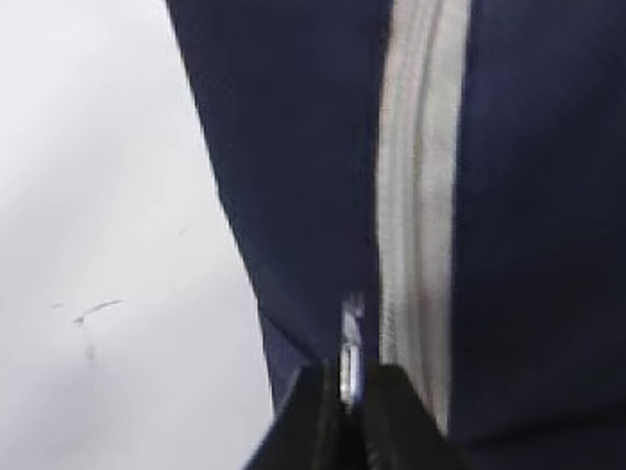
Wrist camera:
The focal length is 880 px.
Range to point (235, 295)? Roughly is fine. 339mm
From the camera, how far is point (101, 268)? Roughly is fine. 371mm
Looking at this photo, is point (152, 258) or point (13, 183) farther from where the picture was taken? point (13, 183)
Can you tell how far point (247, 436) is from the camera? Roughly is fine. 289mm
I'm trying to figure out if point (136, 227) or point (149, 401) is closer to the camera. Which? point (149, 401)
